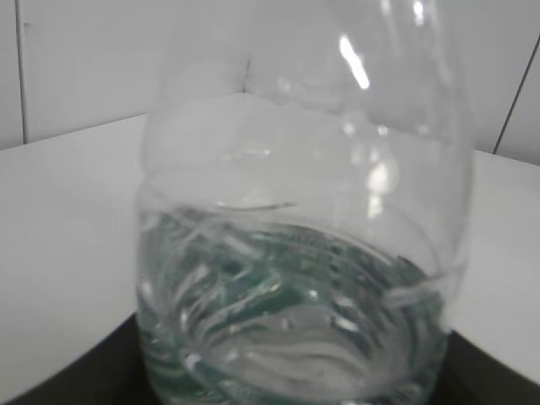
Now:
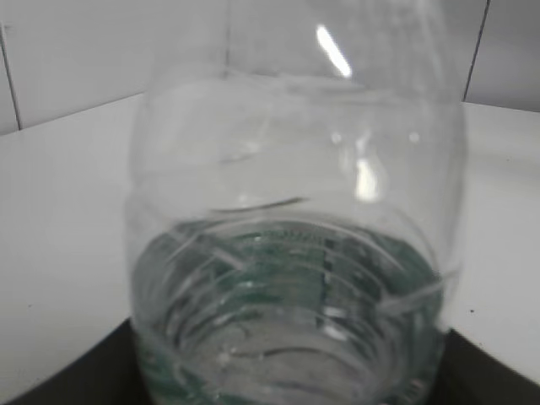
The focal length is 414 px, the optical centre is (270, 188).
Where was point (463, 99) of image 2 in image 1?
[493, 152]
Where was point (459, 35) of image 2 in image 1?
[497, 87]
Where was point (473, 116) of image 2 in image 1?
[515, 176]
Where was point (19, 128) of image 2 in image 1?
[25, 142]
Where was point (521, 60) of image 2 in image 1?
out of view
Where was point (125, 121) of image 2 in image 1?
[146, 144]
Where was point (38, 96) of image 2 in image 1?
[50, 107]
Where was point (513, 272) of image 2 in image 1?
out of view
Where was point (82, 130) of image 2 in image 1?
[98, 151]
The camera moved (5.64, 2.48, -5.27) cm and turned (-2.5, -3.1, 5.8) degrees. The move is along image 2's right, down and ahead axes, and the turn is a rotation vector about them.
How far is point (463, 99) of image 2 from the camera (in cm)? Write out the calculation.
Match in image 1: (493, 152)
Lens distortion: small
With the camera's turn undone = (493, 152) rotated by (2.5, 3.1, -5.8) degrees = (518, 108)
Disparity in x = 518 - 463 = 55 px
Pixels from centre = 518 - 270 = 248 px
Depth = (focal length * move right - pixels from centre * move ahead) / disparity = (414 * 5.64 - 248 * (-5.27)) / 55 = (2334.96 - (-1306.96)) / 55 = 3641.92 / 55 = 66.2 cm
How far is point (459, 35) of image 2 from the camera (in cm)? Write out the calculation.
Match in image 1: (497, 87)
Lens distortion: small
With the camera's turn undone = (497, 87) rotated by (2.5, 3.1, -5.8) degrees = (517, 39)
Disparity in x = 517 - 459 = 58 px
Pixels from centre = 517 - 270 = 247 px
Depth = (focal length * move right - pixels from centre * move ahead) / disparity = (414 * 5.64 - 247 * (-5.27)) / 58 = (2334.96 - (-1301.69)) / 58 = 3636.65 / 58 = 62.7 cm
